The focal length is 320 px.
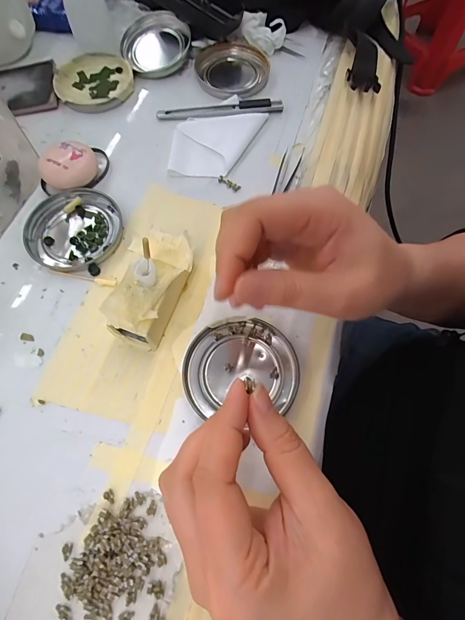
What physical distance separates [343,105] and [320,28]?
0.485 ft

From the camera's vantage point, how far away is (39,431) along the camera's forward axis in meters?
0.221

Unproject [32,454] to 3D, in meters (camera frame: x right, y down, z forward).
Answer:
(-0.134, 0.097, 0.216)

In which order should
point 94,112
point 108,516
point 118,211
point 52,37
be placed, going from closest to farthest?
point 108,516 < point 118,211 < point 94,112 < point 52,37

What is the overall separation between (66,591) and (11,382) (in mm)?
135

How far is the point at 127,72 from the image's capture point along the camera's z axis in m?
0.347

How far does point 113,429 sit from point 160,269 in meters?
0.115

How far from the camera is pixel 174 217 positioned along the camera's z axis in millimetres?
287

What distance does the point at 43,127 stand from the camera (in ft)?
1.054

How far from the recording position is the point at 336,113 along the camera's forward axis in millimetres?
315

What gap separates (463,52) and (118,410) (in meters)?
2.149

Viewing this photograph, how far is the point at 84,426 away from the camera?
0.221 metres

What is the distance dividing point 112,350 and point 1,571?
14.3 cm

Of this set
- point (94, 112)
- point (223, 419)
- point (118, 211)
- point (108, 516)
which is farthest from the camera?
point (94, 112)

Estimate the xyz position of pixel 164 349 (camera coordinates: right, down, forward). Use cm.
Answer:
(-5.1, 3.0, 24.0)

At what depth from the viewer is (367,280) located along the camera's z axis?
0.540ft

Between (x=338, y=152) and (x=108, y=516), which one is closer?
(x=108, y=516)

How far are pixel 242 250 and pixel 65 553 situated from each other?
0.207 m

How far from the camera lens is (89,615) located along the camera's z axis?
0.599 ft

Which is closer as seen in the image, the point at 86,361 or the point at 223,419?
the point at 223,419

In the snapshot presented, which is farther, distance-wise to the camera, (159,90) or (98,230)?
(159,90)

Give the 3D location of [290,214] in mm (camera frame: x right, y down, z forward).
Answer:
(27, -44, 149)

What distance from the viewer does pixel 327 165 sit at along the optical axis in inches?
11.70
